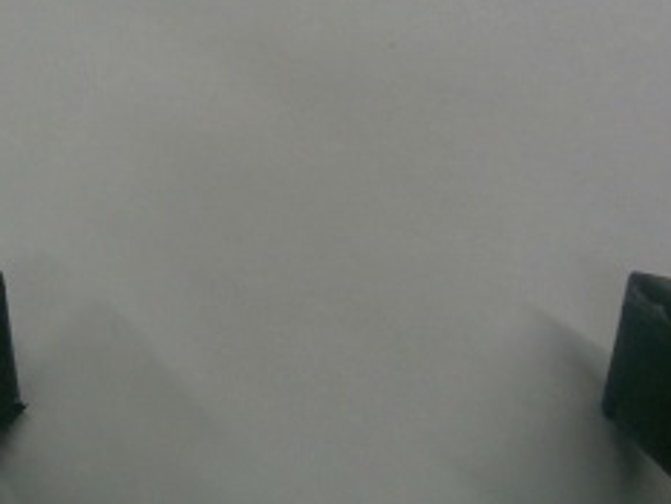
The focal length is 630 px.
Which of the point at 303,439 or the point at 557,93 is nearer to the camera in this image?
the point at 303,439

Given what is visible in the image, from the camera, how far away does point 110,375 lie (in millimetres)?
111

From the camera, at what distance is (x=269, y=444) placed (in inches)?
4.35

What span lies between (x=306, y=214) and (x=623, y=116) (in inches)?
2.95

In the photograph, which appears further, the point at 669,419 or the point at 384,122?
the point at 384,122

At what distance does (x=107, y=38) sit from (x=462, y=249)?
9.3 centimetres

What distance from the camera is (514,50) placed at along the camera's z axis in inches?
6.00

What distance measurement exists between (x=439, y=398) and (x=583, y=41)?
0.095 metres

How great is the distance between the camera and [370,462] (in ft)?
0.367

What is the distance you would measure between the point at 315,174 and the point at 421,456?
60 millimetres

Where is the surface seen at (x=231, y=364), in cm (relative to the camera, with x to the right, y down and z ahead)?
(-2.0, 2.1, 11.5)

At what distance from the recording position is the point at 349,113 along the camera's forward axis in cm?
14.1

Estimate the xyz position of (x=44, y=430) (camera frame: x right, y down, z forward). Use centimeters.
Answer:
(-5.2, 3.2, 10.5)

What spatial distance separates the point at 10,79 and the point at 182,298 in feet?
0.219

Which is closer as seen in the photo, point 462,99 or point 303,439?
point 303,439

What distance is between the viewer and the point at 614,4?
16.0cm

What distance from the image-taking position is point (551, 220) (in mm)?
133

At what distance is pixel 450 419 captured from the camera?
0.381 ft

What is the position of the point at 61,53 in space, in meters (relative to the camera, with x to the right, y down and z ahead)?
(-0.063, -0.046, 0.138)

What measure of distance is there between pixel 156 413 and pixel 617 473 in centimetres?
8.3

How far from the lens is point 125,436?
10.7cm

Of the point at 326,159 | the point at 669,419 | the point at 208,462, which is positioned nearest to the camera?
the point at 669,419

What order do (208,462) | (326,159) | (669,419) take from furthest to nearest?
(326,159)
(208,462)
(669,419)
